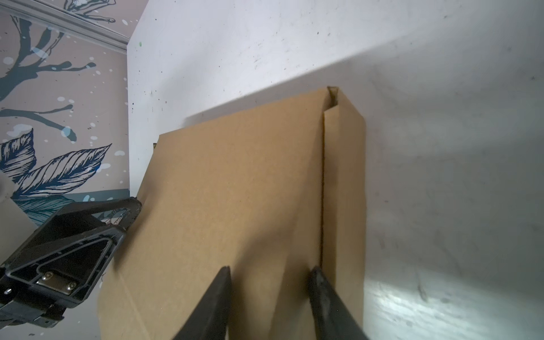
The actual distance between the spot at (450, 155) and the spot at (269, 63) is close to 16.4 cm.
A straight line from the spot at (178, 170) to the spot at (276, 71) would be 13.7 cm long.
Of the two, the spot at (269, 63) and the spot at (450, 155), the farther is the spot at (269, 63).
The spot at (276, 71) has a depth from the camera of 19.0 cm.
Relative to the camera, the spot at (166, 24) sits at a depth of 39.0 cm.
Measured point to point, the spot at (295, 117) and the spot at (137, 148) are 57.4 cm apart.
